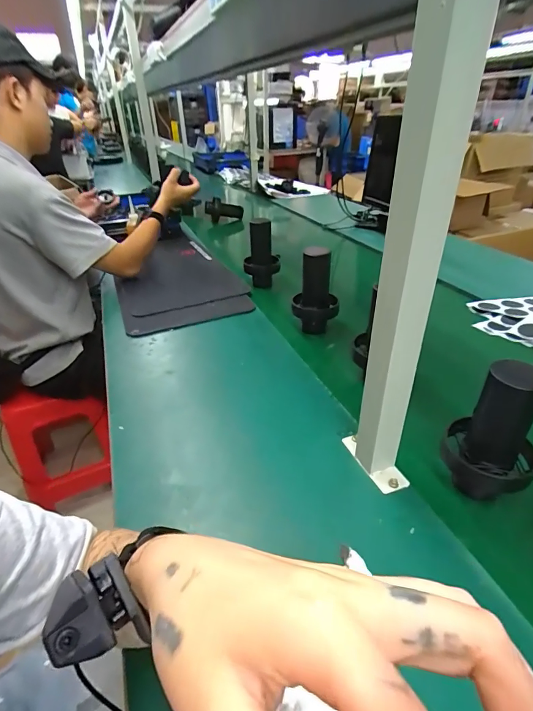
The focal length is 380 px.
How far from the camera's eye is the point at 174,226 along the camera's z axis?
53.89 inches

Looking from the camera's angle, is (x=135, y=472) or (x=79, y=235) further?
(x=79, y=235)

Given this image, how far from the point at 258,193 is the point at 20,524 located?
195.3cm

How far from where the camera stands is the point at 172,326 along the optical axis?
843mm

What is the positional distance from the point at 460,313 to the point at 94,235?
87.1 centimetres

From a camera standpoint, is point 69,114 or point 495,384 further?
point 69,114

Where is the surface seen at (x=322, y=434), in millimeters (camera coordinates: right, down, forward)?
(83, 118, 564)

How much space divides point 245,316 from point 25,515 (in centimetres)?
63.2

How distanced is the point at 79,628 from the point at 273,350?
59.1cm

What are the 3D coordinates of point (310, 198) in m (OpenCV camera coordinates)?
(0.216, -0.776, 1.878)

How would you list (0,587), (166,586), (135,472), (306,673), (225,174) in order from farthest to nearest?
1. (225,174)
2. (135,472)
3. (0,587)
4. (166,586)
5. (306,673)

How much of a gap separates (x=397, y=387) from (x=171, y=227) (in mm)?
1161

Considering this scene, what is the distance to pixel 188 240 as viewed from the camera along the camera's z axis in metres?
1.317

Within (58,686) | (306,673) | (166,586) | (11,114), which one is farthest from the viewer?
(11,114)

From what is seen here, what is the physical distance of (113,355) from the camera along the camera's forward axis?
28.82 inches

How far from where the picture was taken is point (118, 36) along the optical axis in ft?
5.851

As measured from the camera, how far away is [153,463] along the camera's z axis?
21.19 inches

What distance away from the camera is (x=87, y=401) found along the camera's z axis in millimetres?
1090

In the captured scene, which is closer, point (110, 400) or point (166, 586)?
point (166, 586)

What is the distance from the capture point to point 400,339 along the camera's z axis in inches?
15.64

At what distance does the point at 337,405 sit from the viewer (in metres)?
0.602

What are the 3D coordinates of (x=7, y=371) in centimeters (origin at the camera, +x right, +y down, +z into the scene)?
(-71.9, 4.5, 105.7)

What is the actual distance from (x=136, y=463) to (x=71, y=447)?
44.04 inches
